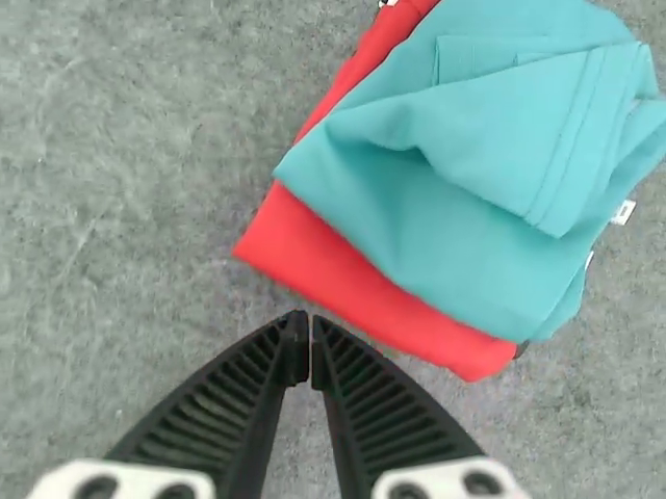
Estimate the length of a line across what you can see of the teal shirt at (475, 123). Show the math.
Actual span ≈ 12.9 cm
Edges: (393, 51), (599, 233)
Span in the image = √((599 − 393)² + (233 − 51)²) = 275 px
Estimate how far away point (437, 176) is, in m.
0.211
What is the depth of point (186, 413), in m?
0.091
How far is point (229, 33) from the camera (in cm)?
25.8
